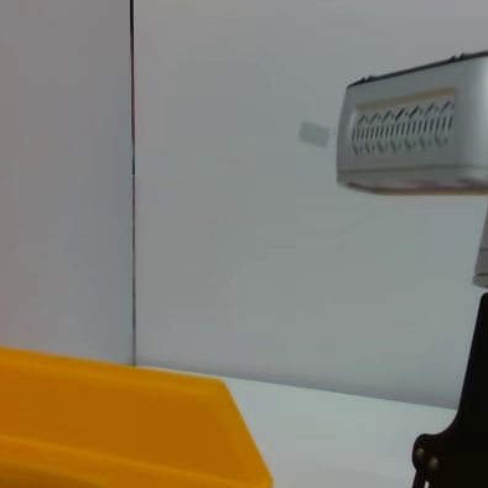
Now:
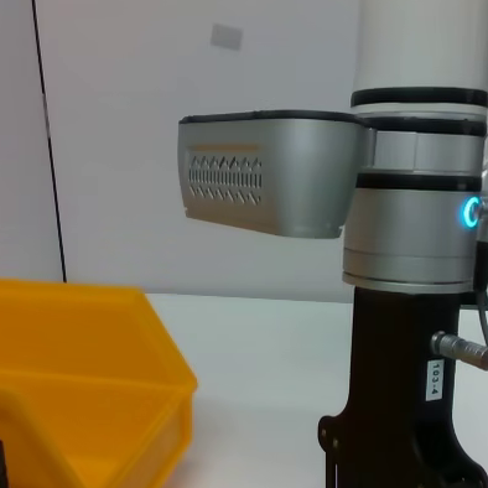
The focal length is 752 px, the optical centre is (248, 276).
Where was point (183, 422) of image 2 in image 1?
out of view
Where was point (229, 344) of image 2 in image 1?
[297, 438]
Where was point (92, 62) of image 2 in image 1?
[182, 150]
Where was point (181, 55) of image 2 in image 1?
[268, 148]
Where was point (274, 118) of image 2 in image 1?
moved
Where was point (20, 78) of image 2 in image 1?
[113, 161]
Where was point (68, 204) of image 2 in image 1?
[145, 283]
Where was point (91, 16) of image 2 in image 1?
[185, 107]
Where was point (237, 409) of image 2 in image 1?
out of view
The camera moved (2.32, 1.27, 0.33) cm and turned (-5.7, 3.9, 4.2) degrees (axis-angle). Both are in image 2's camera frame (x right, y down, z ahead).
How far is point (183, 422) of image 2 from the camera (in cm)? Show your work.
In image 1: out of view, so can't triangulate
Estimated depth ≈ 46.0 cm
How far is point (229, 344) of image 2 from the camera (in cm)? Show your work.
In image 1: (297, 438)
Lens distortion: small
Corrected for the turn = (297, 438) rotated by (5.7, -3.9, -4.2) degrees = (254, 359)
Parallax in x = 254 − 229 = 25 px
Pixels from centre = 254 − 248 = 6 px
Depth = (focal length × move right − pixels from centre × move ahead) / parallax = (752 × 2.32 − 6 × 0.33) / 25 = (1744.64 − 1.98) / 25 = 1742.66 / 25 = 69.7 cm
